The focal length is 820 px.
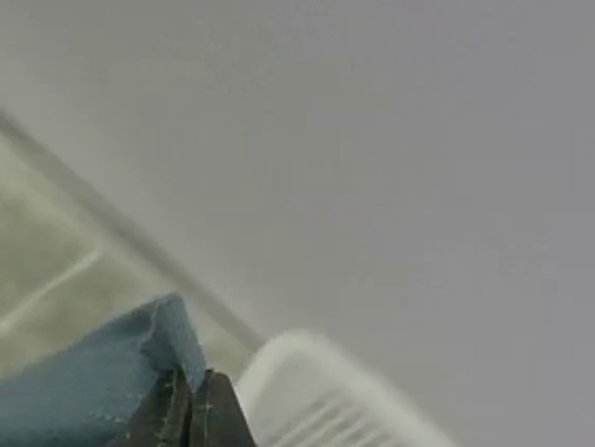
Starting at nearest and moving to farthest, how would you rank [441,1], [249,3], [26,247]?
[441,1] → [249,3] → [26,247]

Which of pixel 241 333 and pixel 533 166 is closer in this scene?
pixel 533 166

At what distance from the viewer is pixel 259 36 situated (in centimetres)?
45.0

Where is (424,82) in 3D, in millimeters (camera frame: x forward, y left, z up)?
(432, -64, 71)

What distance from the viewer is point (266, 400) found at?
45.7 cm

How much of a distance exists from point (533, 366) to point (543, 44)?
0.706ft

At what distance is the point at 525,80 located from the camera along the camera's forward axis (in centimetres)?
41.3

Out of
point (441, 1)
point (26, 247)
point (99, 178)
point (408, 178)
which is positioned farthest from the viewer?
point (99, 178)

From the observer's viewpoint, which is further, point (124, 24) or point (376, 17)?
point (124, 24)

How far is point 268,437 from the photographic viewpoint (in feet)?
1.636

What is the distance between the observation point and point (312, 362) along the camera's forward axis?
0.467 meters

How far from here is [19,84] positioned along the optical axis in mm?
534

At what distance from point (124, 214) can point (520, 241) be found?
268 mm

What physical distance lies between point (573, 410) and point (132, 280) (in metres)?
0.299

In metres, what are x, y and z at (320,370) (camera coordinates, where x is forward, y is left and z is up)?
(0.470, -0.013, -0.085)

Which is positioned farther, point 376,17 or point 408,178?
point 408,178

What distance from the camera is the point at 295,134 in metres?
0.483

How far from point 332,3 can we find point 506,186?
5.29 inches

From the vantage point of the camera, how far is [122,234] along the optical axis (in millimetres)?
566

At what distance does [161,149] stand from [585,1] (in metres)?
0.263

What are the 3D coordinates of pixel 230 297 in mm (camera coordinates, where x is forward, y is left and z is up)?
(587, 49, -54)

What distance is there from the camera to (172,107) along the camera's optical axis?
19.79 inches

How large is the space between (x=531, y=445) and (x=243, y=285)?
227mm
